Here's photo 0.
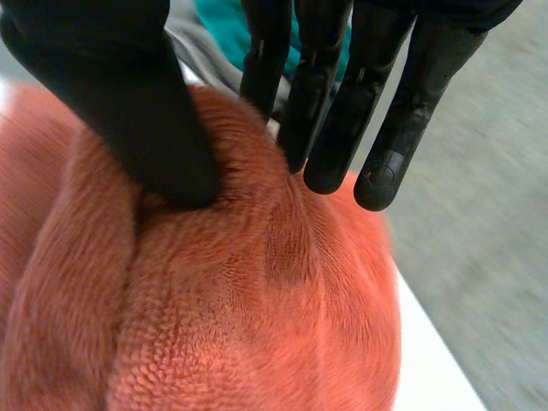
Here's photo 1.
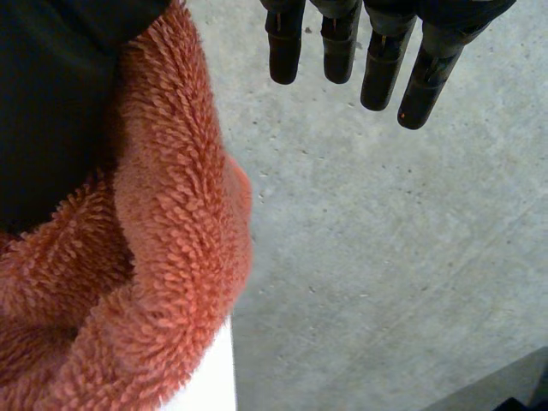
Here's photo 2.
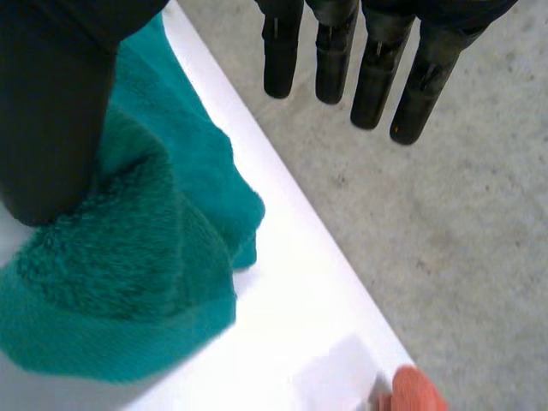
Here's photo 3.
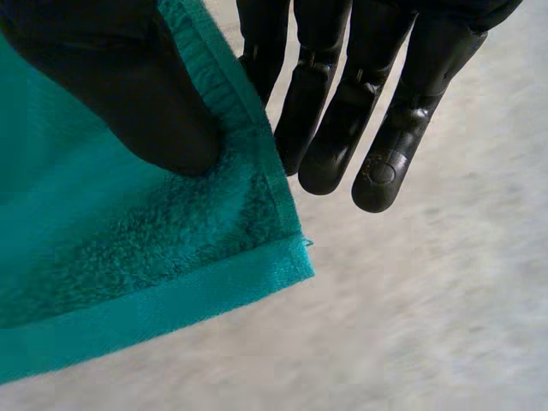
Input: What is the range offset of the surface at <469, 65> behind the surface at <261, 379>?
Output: 7.7 inches
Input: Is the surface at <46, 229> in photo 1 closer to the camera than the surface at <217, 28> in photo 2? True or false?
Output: True
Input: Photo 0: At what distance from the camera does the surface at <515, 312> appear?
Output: 20.5 inches
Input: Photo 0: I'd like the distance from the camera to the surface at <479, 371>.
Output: 20.9 inches
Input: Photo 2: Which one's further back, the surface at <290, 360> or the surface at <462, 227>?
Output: The surface at <462, 227>
